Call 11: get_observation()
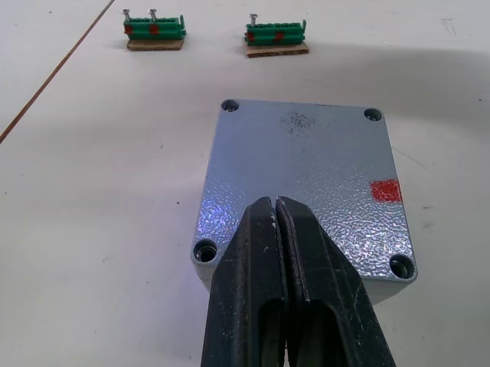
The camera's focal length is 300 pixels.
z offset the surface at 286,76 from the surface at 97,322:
9.6 centimeters
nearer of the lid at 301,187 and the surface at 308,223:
the surface at 308,223
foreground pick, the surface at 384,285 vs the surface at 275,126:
the surface at 384,285
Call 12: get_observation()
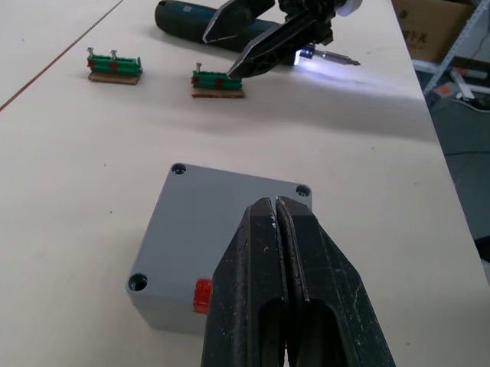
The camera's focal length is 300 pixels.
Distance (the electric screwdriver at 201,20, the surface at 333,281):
34.5 centimeters
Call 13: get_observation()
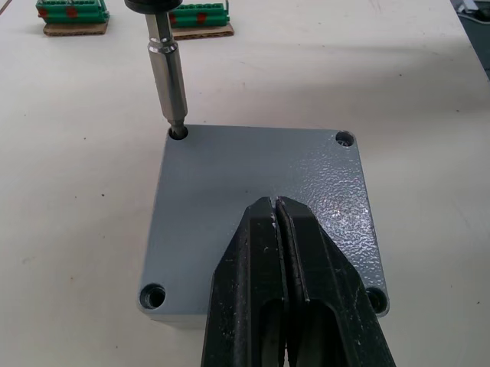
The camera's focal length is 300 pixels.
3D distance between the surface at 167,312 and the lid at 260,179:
5.2 centimeters
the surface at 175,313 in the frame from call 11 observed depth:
13.6 centimeters
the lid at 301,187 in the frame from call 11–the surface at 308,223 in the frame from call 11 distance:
3.0 centimeters
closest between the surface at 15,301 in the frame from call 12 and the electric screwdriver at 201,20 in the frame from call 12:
the surface at 15,301 in the frame from call 12
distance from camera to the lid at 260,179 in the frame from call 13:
10.7 centimeters
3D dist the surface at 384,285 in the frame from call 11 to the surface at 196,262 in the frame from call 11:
6.0 centimeters
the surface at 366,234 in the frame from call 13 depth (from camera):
9.8 centimeters
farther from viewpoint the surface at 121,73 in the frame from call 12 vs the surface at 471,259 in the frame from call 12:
the surface at 121,73 in the frame from call 12
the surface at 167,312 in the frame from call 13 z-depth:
8.6 centimeters
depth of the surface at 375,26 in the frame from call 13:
27.0 centimeters
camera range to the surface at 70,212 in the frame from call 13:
16.0 centimeters
